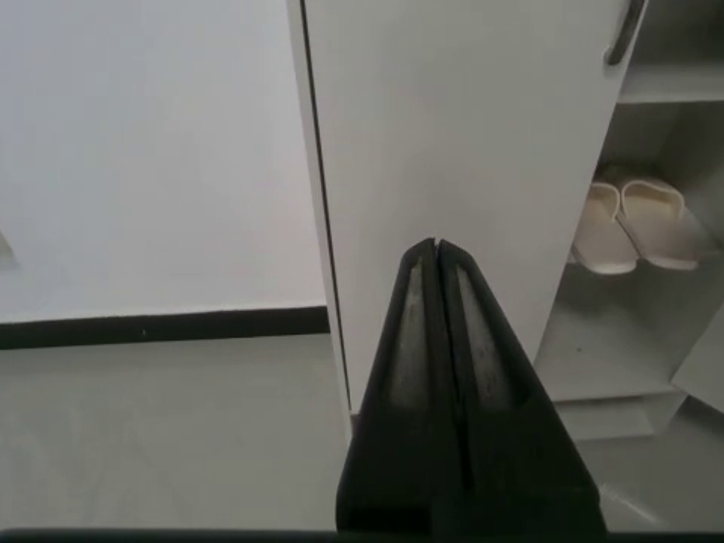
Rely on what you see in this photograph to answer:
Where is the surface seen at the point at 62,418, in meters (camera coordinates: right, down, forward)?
(-0.490, 0.241, 0.843)

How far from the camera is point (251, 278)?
0.849 meters

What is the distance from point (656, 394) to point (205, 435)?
0.711 metres

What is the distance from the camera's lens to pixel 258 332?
0.921m

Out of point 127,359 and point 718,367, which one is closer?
point 718,367

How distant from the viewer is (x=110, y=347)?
3.064 ft

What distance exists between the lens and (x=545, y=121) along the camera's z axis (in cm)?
38.5

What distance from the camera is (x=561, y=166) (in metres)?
0.415

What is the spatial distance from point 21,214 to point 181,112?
310 mm

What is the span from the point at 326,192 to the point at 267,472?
516mm

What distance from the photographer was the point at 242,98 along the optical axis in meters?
0.647

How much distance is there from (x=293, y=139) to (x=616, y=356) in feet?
1.847

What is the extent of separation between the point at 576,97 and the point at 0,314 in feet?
3.163

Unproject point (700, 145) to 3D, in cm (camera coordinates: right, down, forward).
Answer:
(43.5, -16.2, 61.0)

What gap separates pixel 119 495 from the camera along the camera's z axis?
748mm

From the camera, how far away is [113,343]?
93.3 centimetres

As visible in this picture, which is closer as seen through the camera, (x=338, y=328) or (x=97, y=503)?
(x=338, y=328)

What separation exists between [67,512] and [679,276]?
93.4 cm

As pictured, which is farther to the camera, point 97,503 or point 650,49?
point 97,503

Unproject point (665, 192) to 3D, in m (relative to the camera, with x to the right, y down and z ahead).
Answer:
(0.388, -0.102, 0.609)

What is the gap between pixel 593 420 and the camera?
2.532 ft
